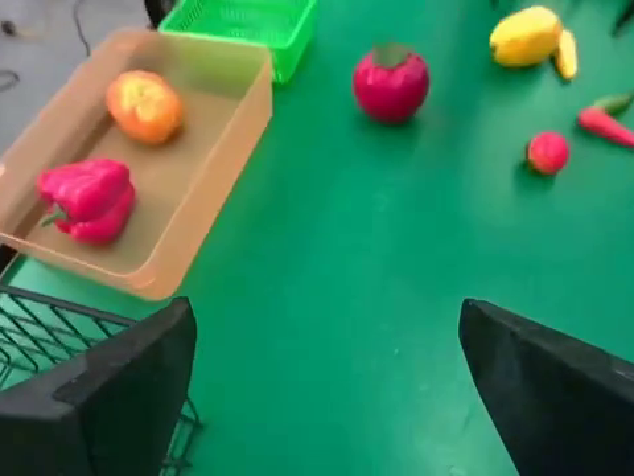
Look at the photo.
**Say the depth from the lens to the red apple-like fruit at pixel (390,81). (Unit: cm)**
Close to 38.1 centimeters.

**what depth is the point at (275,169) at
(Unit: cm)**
40.9 centimeters.

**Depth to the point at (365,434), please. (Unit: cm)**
Approximately 28.8 centimeters.

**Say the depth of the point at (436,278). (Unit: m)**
0.342 meters from the camera.

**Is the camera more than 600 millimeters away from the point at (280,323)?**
No.

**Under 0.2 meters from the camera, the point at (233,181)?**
No.

